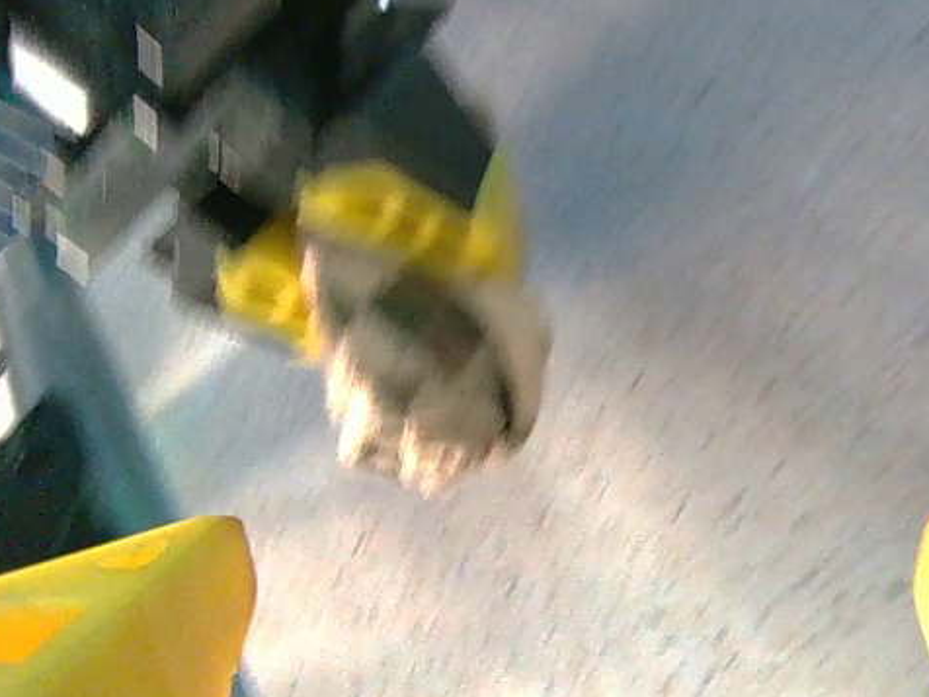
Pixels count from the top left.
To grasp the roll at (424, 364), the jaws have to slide left.
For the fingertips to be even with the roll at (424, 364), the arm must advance seven centimetres.
